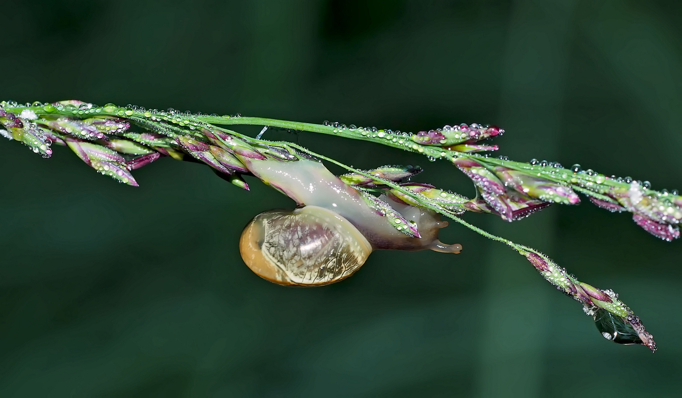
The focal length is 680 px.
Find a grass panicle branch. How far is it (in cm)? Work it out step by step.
Position in the image: (448, 143)
Edges: (0, 105), (678, 234)
Size in the image = √((678 - 0)² + (234 - 105)²) = 690 px
Real size ≈ 3.0 cm
Depth = focal length × real size / size in the image = 680 × 3.0 / 690 = 3.0 cm
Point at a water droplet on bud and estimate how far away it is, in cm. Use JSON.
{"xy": [615, 328], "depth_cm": 2.9}
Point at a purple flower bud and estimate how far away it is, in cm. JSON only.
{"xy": [537, 186], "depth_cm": 2.7}
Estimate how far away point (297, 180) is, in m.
0.04
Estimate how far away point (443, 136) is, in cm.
2.8
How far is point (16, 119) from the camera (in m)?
0.03
